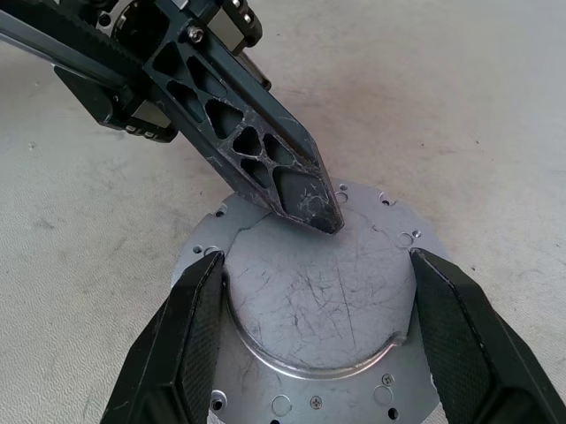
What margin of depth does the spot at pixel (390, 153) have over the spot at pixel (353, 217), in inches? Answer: 3.1 inches
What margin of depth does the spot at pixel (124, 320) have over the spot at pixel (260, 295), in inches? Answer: 1.8 inches
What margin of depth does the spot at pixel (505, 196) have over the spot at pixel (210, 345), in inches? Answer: 3.6 inches
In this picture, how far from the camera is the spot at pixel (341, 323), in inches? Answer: 3.7 inches
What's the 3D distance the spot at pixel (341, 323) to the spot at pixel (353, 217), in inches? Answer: 1.4 inches
